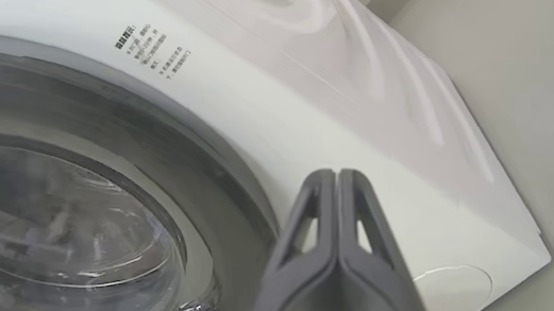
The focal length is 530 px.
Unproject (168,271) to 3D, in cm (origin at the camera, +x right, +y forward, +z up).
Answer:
(-10.5, 51.8, -11.1)

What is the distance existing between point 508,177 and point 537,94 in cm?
13.8

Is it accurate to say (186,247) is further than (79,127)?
Yes

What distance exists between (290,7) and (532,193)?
38.6 cm

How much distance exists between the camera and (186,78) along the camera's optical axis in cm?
39.6

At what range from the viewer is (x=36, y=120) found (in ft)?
1.260

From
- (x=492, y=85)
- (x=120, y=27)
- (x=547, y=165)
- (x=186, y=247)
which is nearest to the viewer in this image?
(x=120, y=27)

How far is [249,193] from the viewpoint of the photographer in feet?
1.402

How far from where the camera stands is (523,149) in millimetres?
694

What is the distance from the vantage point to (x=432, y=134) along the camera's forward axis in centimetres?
58.4

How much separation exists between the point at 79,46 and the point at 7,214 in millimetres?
204

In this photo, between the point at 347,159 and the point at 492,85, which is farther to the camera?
the point at 492,85

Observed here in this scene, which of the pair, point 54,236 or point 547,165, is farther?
point 547,165

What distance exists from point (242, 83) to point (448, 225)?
24.6 cm

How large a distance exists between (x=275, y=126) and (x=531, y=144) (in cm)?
43.6

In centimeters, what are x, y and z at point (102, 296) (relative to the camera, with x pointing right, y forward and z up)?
(-18.1, 56.2, -14.6)

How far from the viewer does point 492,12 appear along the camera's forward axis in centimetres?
91.3

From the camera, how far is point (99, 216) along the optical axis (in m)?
0.496

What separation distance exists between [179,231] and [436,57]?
71.4cm

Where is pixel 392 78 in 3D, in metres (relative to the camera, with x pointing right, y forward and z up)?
(0.139, 0.624, 0.095)

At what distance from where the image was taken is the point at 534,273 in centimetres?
58.6

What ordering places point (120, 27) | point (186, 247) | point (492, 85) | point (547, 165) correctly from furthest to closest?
point (492, 85) > point (547, 165) > point (186, 247) > point (120, 27)

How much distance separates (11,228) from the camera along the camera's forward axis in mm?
508
